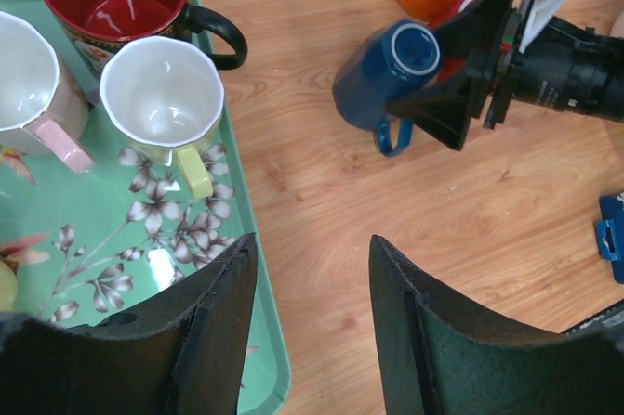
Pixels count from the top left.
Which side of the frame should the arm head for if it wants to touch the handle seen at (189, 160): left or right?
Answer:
left
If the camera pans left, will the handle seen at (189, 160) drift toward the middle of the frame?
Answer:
yes
